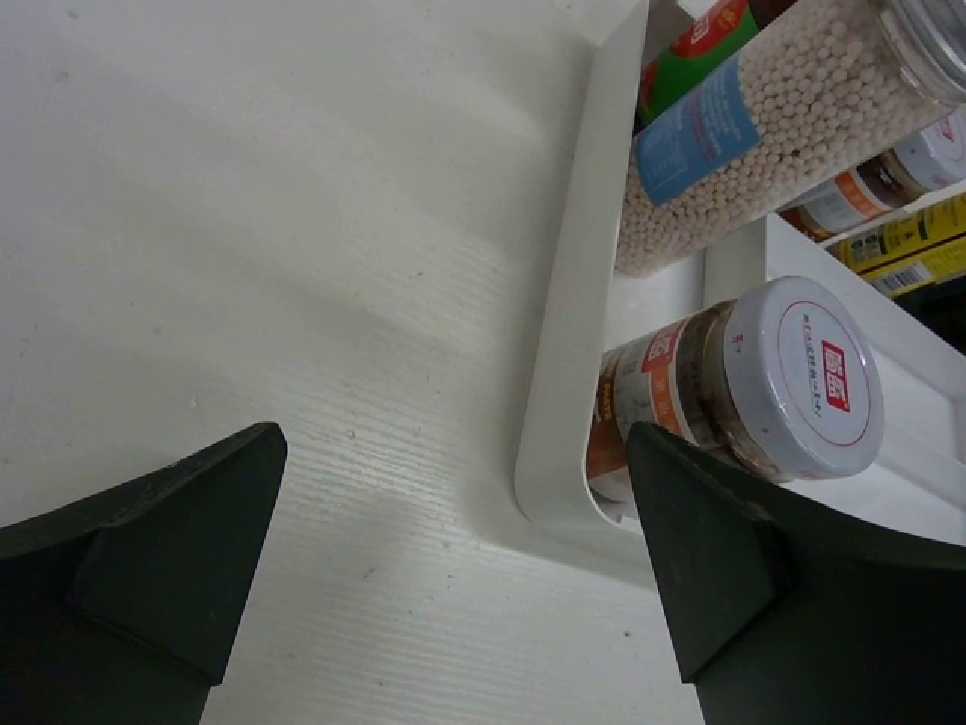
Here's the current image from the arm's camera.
**Question:** How much reach is still needed along the approach axis to get level with the white lid at x=800, y=366?
**Answer:** 25mm

**Question:** How much reach is still needed along the approach axis to get level with the bead jar at x=839, y=79?
**Answer:** 100mm

**Question:** How much reach is still needed along the approach axis to get level with the white-lidded jar at x=762, y=378?
**Answer:** 18mm

**Question:** how far sideways is the white-lidded jar at x=762, y=378 from the tool tip
**Answer:** 84mm to the right

